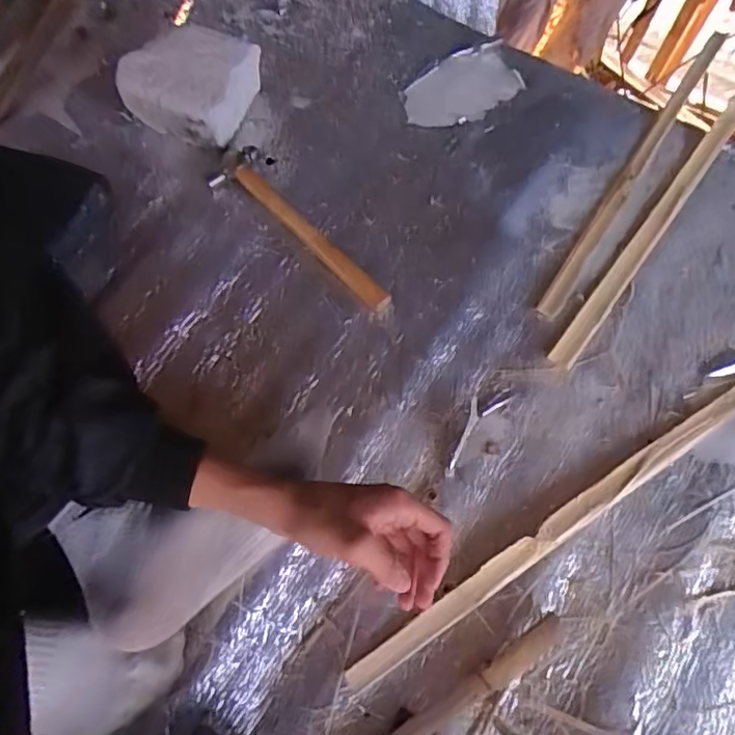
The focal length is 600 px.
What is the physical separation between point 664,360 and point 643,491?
14.4 centimetres

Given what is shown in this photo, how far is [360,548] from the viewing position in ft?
1.45

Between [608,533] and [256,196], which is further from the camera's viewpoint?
[256,196]

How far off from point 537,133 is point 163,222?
18.37 inches

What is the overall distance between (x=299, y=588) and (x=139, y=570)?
14.4 cm

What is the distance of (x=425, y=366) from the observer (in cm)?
63.1

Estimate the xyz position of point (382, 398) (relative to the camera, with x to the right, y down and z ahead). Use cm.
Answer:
(1.5, 3.1, 61.5)

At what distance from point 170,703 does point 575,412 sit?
1.510 feet

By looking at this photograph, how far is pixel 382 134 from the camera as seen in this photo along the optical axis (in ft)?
2.46

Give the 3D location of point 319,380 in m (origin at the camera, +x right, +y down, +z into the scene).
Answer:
(-0.051, 0.014, 0.630)

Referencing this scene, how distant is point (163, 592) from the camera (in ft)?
1.60

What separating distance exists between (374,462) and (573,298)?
286 millimetres

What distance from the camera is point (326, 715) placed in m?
0.51

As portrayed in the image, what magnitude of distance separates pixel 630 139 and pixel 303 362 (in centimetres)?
48.9

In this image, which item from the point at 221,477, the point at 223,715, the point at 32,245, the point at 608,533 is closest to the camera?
the point at 221,477

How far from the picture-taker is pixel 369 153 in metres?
0.74

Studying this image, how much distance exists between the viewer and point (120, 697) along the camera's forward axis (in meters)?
0.48

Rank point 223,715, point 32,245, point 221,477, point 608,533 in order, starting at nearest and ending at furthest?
1. point 221,477
2. point 223,715
3. point 608,533
4. point 32,245

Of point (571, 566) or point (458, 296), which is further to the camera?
point (458, 296)

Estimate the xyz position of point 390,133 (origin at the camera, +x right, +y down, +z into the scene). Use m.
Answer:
(0.029, -0.292, 0.749)

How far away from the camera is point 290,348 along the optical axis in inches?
25.76

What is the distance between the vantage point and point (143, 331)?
65.1 centimetres
